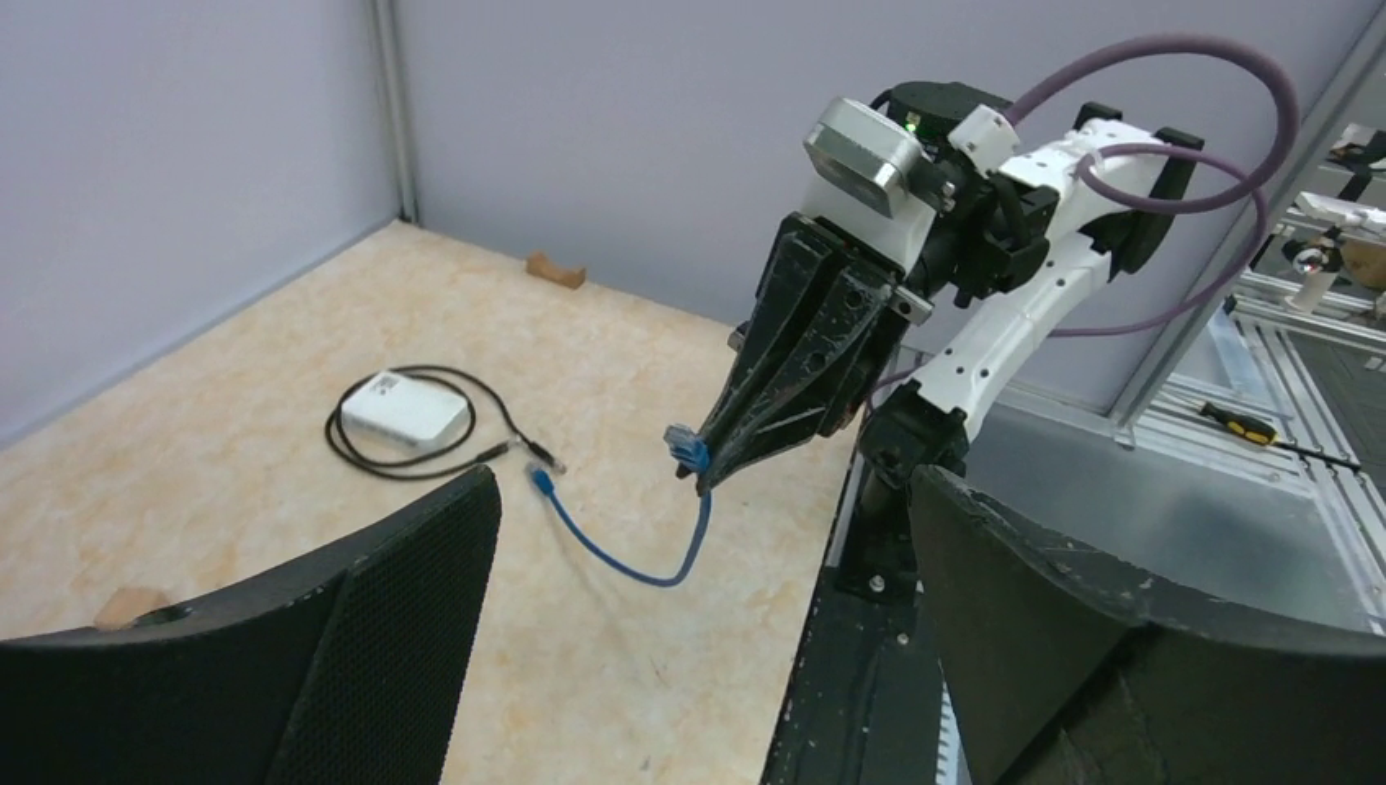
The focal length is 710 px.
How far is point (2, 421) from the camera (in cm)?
63.1
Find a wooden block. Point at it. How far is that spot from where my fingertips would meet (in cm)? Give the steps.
Where the fingertips would meet: at (704, 485), depth ≈ 14.9 cm
Wooden block: at (541, 269), depth ≈ 94.2 cm
Forward = object depth − fingertip depth = 94.2 − 14.9 = 79.3 cm
Right of the fingertips ≈ -21.7 cm
Down from the fingertips ≈ -18.4 cm
Total distance = √(forward² + right² + down²) = √(79.3² + (-21.7)² + (-18.4)²) = 84.2 cm
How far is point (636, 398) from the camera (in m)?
0.782
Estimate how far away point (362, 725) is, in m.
0.089
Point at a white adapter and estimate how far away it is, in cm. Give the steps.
Location: (401, 408)
Edges: (392, 443), (418, 380)
Size in the image = √((418 − 392)² + (443 − 380)²) = 68 px
True size ≈ 7.0 cm
Depth = focal length × true size ÷ size in the image = 710 × 7.0 ÷ 68 = 73.1 cm
